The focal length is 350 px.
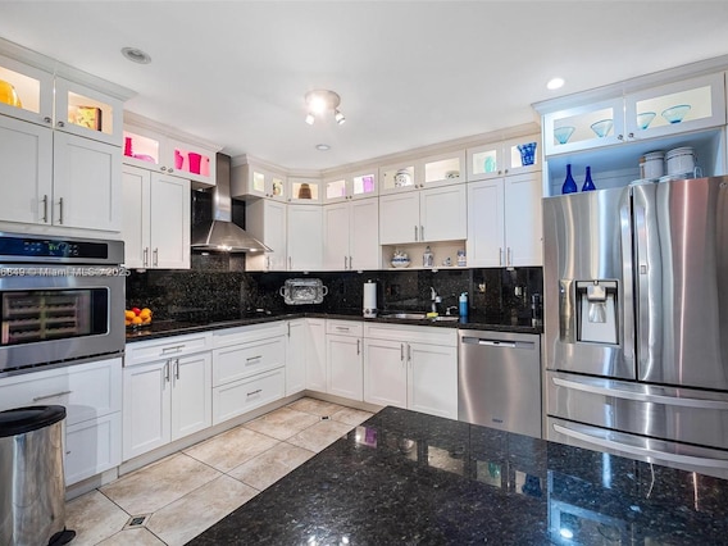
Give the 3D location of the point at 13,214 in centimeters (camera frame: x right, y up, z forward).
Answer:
(-188, 31, 195)

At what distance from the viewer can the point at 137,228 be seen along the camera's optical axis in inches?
110

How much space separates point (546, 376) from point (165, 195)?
3.25m

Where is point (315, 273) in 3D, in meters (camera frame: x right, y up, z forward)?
(-0.60, -0.01, 4.49)

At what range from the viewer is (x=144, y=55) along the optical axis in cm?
201

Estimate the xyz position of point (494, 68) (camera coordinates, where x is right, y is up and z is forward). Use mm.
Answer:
(791, 1240, 2094)

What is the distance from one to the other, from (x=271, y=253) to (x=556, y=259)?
2749mm

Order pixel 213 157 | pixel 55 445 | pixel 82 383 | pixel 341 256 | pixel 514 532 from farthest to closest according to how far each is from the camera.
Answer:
pixel 341 256, pixel 213 157, pixel 82 383, pixel 55 445, pixel 514 532

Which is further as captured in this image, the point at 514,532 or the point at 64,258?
the point at 64,258

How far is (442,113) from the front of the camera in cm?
268

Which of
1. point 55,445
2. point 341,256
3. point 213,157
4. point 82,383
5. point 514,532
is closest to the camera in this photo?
point 514,532

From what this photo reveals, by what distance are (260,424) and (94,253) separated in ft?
6.39

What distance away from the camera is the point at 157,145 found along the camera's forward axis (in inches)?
115

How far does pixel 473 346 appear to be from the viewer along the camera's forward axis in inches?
110

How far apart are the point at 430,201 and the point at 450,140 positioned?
1.92ft

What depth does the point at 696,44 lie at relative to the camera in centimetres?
185

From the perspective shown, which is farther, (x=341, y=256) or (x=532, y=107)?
(x=341, y=256)

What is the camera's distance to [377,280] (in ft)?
13.2

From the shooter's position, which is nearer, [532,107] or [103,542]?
[103,542]

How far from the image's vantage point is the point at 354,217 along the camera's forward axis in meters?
3.86

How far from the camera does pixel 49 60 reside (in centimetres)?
206

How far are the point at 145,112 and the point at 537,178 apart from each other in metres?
3.10

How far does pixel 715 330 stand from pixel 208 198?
4.01 metres
